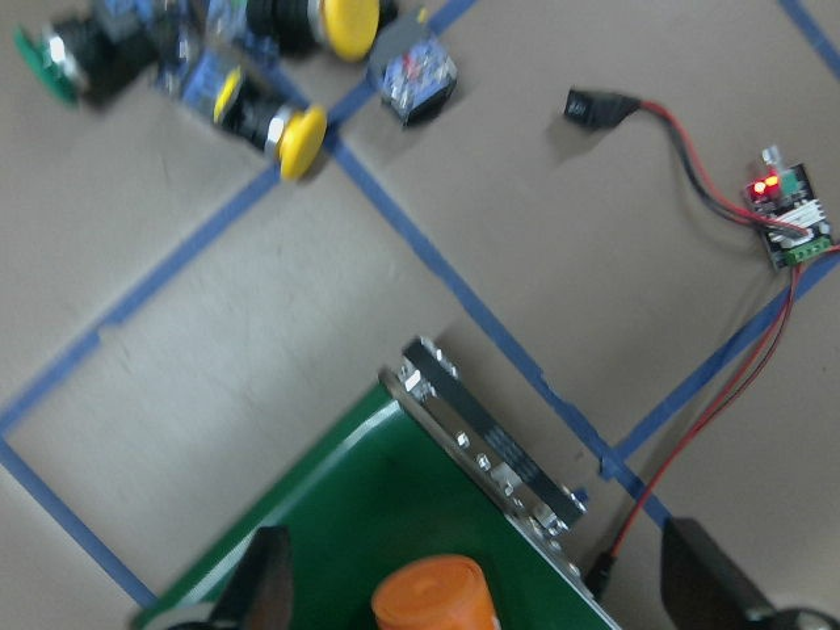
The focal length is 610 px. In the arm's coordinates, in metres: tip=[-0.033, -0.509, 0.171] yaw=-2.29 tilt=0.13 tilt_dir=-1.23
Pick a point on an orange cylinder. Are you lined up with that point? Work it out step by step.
Orange cylinder: pixel (439, 591)
Where the gripper would land: (439, 452)
Offset right in the picture: about -0.003 m
Offset up in the picture: about -0.047 m
Picture right, in the arm's axes = (cos(yaw), sin(yaw)) = (cos(-2.29), sin(-2.29)) = (-0.659, -0.752)
Picture up, in the arm's axes = (-sin(yaw), cos(yaw)) = (0.752, -0.659)
Move = offset right * picture right + offset up * picture up = -0.003 * (-0.659, -0.752) + (-0.047) * (0.752, -0.659) = (-0.033, 0.033) m
New position = tip + move = (-0.033, -0.509) + (-0.033, 0.033) = (-0.066, -0.476) m
Distance to move = sqrt((-0.033)^2 + 0.033^2) = 0.047 m
Lined up (within 0.02 m)? 0.047 >= 0.02, so no
